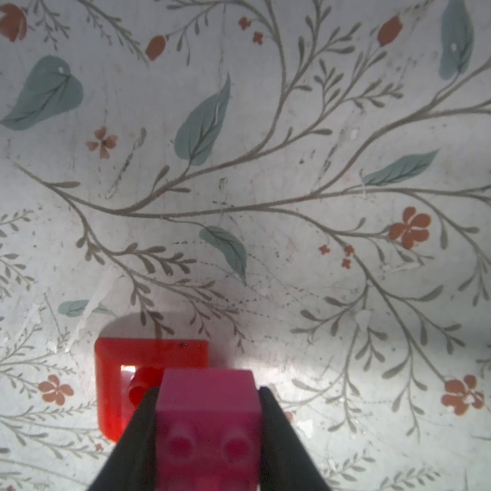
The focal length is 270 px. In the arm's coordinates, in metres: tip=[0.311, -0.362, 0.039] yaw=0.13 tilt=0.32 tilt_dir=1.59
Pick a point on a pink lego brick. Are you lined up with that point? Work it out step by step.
Pink lego brick: pixel (209, 424)
Spot straight below the gripper: (205, 399)
Offset right in the image ≈ 0.000 m
Offset up in the image ≈ 0.006 m (measured parallel to the ground, though from here the point appears below the landing spot)
Image right, in the arm's axes = (cos(yaw), sin(yaw)) = (cos(0.13), sin(0.13)) = (0.992, 0.130)
Image up, in the arm's axes = (-sin(yaw), cos(yaw)) = (-0.130, 0.992)
Move = offset right · image right + offset up · image up = 0.000 · (0.992, 0.130) + 0.006 · (-0.130, 0.992) = (-0.001, 0.006) m
New position = tip + move = (0.311, -0.362) + (-0.001, 0.006) = (0.310, -0.356) m
Distance to move = √((-0.001)² + 0.006²) = 0.006 m
Lined up (within 0.02 m)? 0.006 < 0.02, so yes
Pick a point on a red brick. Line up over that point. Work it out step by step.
Red brick: pixel (118, 382)
Spot straight below the gripper: (205, 399)
Offset right in the image ≈ -0.035 m
Offset up in the image ≈ -0.003 m
Image right, in the arm's axes = (cos(yaw), sin(yaw)) = (cos(0.13), sin(0.13)) = (0.992, 0.130)
Image up, in the arm's axes = (-sin(yaw), cos(yaw)) = (-0.130, 0.992)
Move = offset right · image right + offset up · image up = -0.035 · (0.992, 0.130) + (-0.003) · (-0.130, 0.992) = (-0.034, -0.008) m
New position = tip + move = (0.311, -0.362) + (-0.034, -0.008) = (0.277, -0.370) m
Distance to move = √((-0.034)² + (-0.008)²) = 0.035 m
Lined up already (within 0.02 m)? 0.035 ≥ 0.02, so no
